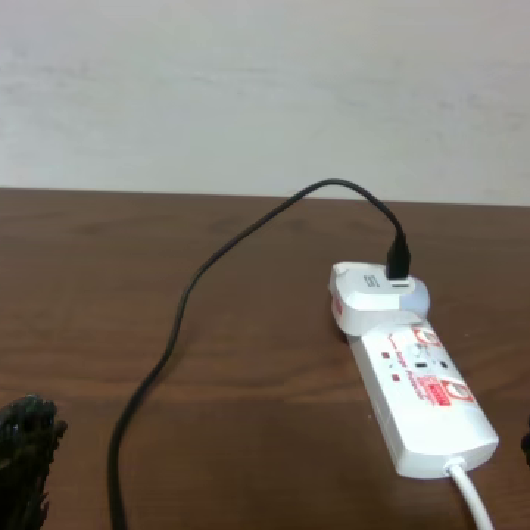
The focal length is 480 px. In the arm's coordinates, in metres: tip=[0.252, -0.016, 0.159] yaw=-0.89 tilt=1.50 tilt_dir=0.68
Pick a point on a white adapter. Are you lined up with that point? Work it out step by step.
White adapter: at (439, 435)
Spot straight below the gripper: below the picture
Gap right in the picture ≈ 0.099 m
Gap up in the picture ≈ 0.129 m
Picture right, in the arm's axes = (cos(yaw), sin(yaw)) = (cos(-0.89), sin(-0.89)) = (0.629, -0.777)
Picture up, in the arm's axes = (-sin(yaw), cos(yaw)) = (0.777, 0.629)
Move = gap right · picture right + gap up · picture up = 0.099 · (0.629, -0.777) + 0.129 · (0.777, 0.629) = (0.163, 0.004) m
New position = tip + move = (0.252, -0.016) + (0.163, 0.004) = (0.415, -0.012) m
Distance to move = √(0.163² + 0.004²) = 0.163 m
Lined up (within 0.02 m)? 0.163 ≥ 0.02, so no
